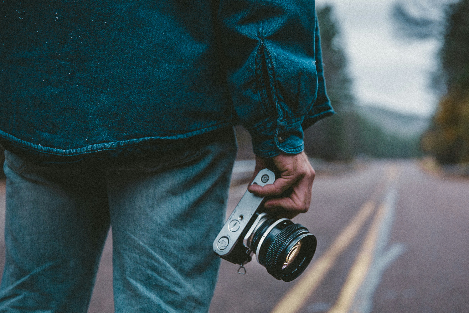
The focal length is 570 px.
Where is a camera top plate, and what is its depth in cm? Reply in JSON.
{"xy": [241, 216], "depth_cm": 69.2}
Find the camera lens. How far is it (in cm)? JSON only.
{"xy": [282, 247], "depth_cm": 67.7}
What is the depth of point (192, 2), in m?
0.648
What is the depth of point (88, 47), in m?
0.622
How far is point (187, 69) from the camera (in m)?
0.644
